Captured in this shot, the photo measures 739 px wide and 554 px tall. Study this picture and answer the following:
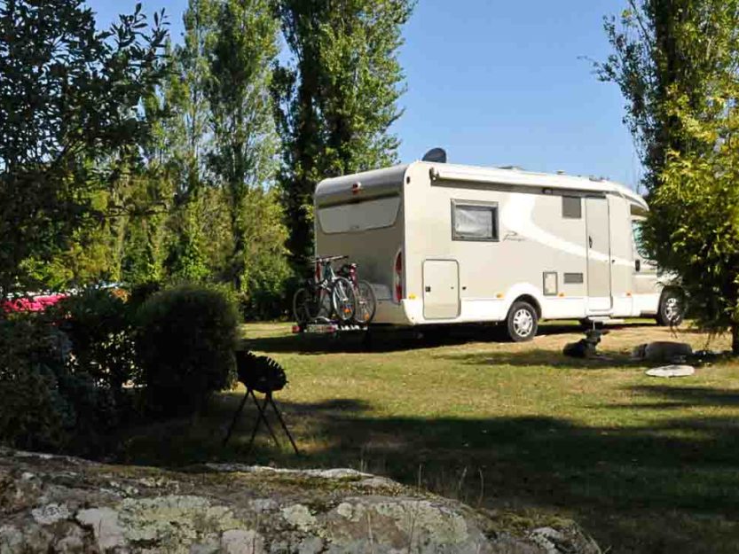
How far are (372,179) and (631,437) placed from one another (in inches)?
319

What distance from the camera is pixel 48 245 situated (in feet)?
11.0

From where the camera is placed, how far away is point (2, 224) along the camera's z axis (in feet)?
10.8

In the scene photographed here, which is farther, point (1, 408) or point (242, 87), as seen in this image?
point (242, 87)

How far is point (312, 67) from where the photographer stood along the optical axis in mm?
25077

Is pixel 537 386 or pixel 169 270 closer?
pixel 537 386

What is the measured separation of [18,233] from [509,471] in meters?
3.59

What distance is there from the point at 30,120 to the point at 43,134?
0.07 meters

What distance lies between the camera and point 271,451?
20.7ft

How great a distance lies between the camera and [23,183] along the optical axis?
325 cm

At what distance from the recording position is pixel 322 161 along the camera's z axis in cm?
2521

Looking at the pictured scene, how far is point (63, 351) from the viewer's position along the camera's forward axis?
596 cm

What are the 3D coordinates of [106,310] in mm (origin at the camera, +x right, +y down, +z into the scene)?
(-2111, 271, 6929)

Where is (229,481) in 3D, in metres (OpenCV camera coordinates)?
(-0.32, 0.47, 1.97)

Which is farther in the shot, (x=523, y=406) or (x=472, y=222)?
(x=472, y=222)

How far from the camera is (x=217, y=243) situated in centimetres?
3413

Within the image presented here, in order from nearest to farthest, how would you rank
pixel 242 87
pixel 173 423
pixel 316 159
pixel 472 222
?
1. pixel 173 423
2. pixel 472 222
3. pixel 316 159
4. pixel 242 87

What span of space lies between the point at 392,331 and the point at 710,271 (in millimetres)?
5210

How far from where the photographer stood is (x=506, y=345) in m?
14.4

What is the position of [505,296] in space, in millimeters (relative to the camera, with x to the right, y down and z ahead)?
(2315, 333, 14582)

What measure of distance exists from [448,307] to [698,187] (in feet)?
14.4

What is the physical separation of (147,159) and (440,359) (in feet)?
30.5

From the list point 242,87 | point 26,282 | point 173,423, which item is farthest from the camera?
point 242,87
